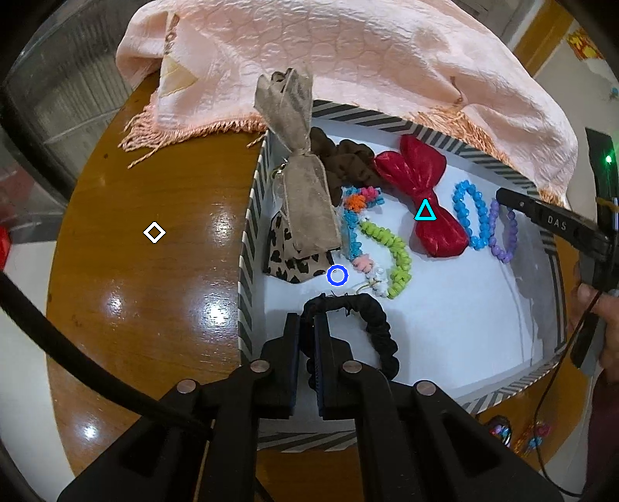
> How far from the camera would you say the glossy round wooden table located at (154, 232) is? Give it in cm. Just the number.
14.5
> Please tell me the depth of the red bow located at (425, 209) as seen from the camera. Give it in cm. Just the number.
15.7
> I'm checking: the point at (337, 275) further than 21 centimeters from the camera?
No
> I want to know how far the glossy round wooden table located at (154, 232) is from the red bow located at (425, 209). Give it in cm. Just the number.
19.9
